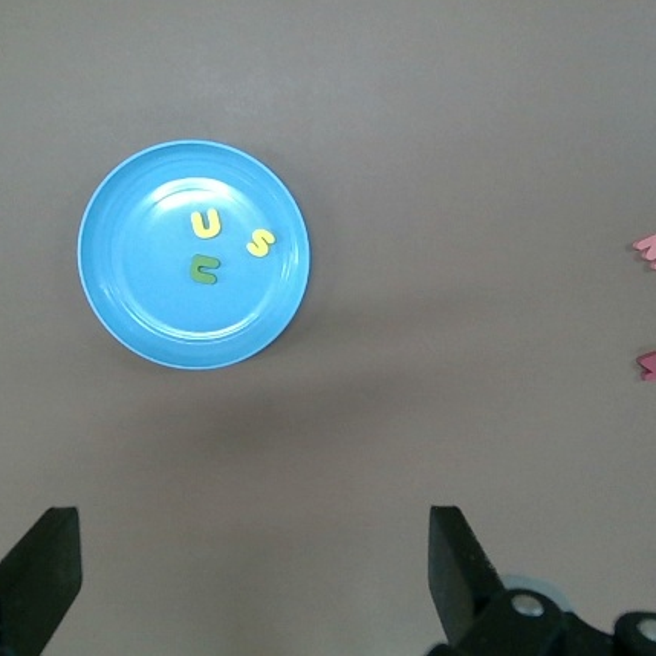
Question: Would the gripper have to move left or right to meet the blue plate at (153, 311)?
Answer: left

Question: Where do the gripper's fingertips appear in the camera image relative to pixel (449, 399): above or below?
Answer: below

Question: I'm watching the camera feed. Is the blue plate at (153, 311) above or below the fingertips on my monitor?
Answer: above

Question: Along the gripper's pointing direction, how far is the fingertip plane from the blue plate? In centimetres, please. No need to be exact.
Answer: 37

